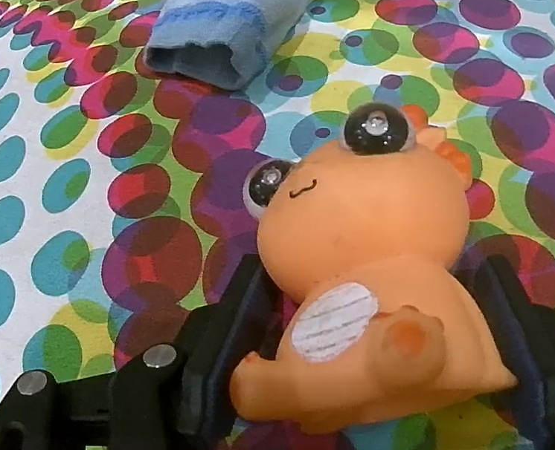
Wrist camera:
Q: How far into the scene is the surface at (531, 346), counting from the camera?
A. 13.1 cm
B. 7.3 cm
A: B. 7.3 cm
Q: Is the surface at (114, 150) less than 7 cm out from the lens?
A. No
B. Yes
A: A. No
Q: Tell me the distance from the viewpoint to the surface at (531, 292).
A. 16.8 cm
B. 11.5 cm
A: B. 11.5 cm
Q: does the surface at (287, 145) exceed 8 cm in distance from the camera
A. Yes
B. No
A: A. Yes
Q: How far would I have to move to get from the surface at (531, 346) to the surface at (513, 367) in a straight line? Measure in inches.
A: 0.2 in
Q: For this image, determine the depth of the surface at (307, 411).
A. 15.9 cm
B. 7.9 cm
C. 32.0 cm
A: B. 7.9 cm
